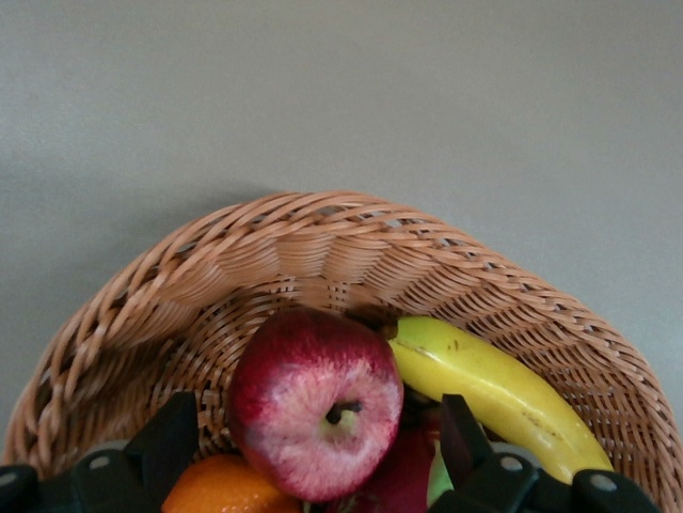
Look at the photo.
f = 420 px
The approach depth from the fingertips to the banana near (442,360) is about 2.9 centimetres.
In the gripper frame, the vertical correction needed to align with the apple near (314,403) is 1.1 centimetres up.
For a straight-on approach to the banana, shift the end effector 5.6 centimetres right and 1.3 centimetres up.
